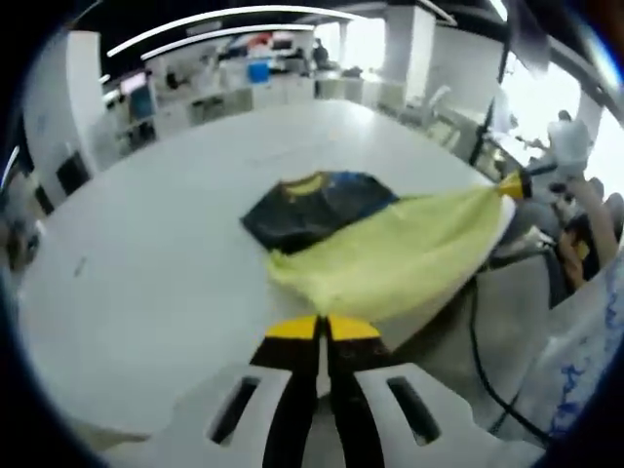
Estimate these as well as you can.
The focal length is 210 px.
depth from camera for the spot at (482, 132)
a. 41.4 cm b. 26.0 cm c. 66.0 cm
c.

Relative to the camera, is the spot at (273, 139) farther off than the spot at (217, 304)?
a. Yes b. No
a.

So how far away from us is the spot at (215, 147) in this picture?
a. 44.3 cm b. 92.8 cm c. 64.1 cm d. 134.3 cm
c.

From where this photo was taken, how far away is the large white round table at pixel (146, 283)?
a. 61.9 cm b. 28.4 cm c. 134.6 cm
b.

Less than 160 cm between the lens and the spot at (207, 126)?
a. Yes b. No
a.

Report the depth value at the spot at (199, 130).
a. 155.8 cm b. 78.9 cm c. 307.4 cm d. 606.5 cm
b.

Looking at this photo, what's the depth of the spot at (487, 296)?
a. 57.5 cm b. 26.4 cm c. 39.0 cm d. 17.9 cm
b.

